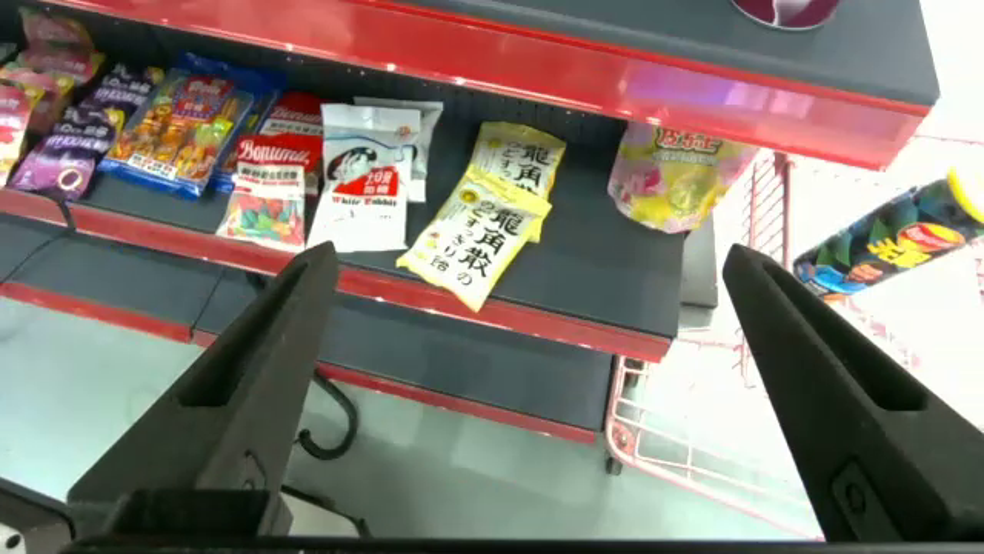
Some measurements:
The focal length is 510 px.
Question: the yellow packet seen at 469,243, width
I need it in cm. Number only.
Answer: 12.0

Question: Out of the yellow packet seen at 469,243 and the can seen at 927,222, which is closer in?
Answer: can

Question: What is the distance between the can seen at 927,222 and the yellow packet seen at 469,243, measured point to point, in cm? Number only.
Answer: 47.5

